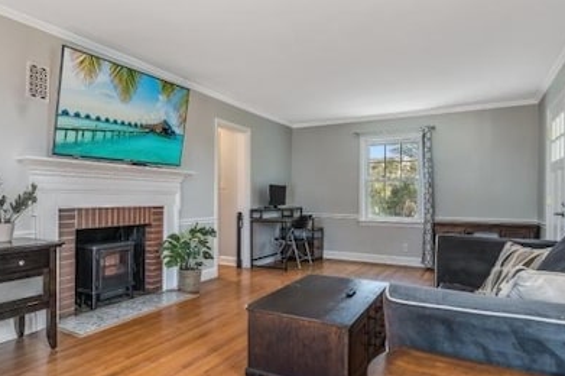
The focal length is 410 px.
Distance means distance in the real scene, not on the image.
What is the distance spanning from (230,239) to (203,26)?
3.78 m

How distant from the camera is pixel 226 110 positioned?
563 centimetres

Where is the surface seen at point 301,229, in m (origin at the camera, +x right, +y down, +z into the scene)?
(0.28, 0.68, 6.66)

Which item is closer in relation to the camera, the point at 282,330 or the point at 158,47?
the point at 282,330

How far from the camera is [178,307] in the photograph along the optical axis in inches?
149

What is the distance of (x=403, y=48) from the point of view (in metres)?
3.89

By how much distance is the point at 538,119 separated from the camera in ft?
19.5

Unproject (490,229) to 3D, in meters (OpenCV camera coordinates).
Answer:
(2.86, 0.59, 5.93)

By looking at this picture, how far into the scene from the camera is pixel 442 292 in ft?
4.19

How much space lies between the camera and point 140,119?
3.93 metres

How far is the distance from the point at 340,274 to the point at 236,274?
1457 mm

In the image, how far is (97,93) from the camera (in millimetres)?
3452

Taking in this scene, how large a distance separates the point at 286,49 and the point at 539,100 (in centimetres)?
393

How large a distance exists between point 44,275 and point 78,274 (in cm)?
102

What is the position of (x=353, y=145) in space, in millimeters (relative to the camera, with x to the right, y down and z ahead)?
(1162, -702, 7068)

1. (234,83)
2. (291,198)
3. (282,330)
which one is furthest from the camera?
(291,198)

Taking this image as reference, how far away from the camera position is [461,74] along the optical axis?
4.76 metres

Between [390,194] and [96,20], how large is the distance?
16.7 ft

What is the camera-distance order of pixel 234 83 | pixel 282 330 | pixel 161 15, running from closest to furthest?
pixel 282 330, pixel 161 15, pixel 234 83

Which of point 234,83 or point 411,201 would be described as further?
point 411,201

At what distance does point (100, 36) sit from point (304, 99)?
2938 millimetres

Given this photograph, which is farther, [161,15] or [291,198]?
[291,198]

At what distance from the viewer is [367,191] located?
6.98 m
